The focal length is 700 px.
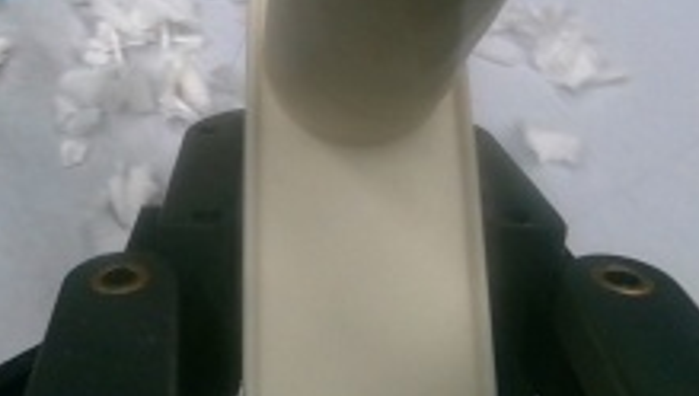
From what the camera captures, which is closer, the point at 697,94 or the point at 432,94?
the point at 432,94

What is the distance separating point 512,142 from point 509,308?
0.187 m

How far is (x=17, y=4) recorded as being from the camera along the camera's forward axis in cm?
26.4

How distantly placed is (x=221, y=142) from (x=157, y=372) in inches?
1.76

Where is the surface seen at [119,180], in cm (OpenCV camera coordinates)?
(-7.8, -0.6, 23.0)

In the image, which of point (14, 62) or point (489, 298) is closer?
point (489, 298)

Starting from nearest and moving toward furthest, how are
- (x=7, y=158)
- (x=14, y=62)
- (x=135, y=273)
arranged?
(x=135, y=273)
(x=7, y=158)
(x=14, y=62)

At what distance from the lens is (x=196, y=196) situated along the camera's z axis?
8.5 centimetres

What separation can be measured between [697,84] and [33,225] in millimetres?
258

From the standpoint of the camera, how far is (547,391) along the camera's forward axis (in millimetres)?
79

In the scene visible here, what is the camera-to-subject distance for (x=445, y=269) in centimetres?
8.1

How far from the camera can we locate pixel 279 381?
7.3 centimetres

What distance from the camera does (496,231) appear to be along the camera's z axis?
0.084m

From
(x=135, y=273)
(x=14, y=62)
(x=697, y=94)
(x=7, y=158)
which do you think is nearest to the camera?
(x=135, y=273)

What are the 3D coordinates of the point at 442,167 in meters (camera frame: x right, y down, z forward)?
(0.011, -0.004, 0.088)

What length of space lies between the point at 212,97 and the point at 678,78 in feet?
0.614

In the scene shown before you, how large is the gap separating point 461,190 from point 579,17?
24.5 cm

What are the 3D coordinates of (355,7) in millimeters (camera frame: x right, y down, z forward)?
(1, -20, 72)

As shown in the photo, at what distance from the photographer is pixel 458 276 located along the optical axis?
0.263 feet

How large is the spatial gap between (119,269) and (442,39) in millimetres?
43

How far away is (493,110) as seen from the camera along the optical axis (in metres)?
0.269

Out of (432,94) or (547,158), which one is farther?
(547,158)

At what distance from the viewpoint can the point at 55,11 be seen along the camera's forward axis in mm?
265
